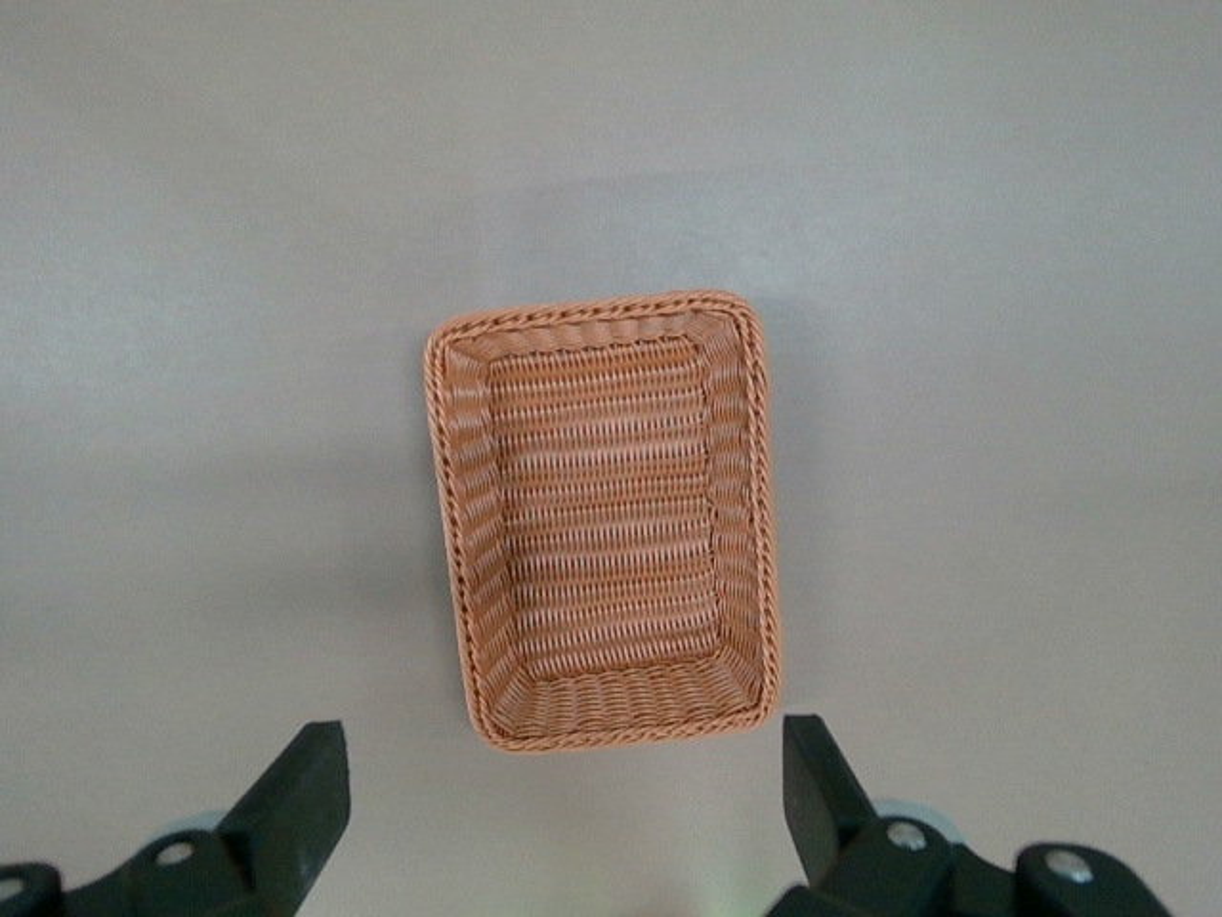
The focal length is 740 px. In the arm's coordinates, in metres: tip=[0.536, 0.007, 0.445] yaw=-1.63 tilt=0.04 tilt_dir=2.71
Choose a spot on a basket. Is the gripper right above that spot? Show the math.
Basket: pixel (600, 428)
Spot straight below the gripper: (604, 451)
Gap right in the picture ≈ -0.003 m
Gap up in the picture ≈ 0.018 m
Picture right, in the arm's axes = (cos(yaw), sin(yaw)) = (cos(-1.63), sin(-1.63)) = (-0.059, -0.998)
Picture up, in the arm's axes = (-sin(yaw), cos(yaw)) = (0.998, -0.059)
Move = gap right × picture right + gap up × picture up = -0.003 × (-0.059, -0.998) + 0.018 × (0.998, -0.059) = (0.018, 0.002) m
Target = tip + move = (0.536, 0.007) + (0.018, 0.002) = (0.554, 0.009) m
Distance to move = √(0.018² + 0.002²) = 0.018 m
Lined up (within 0.02 m)? 0.018 < 0.02, so yes
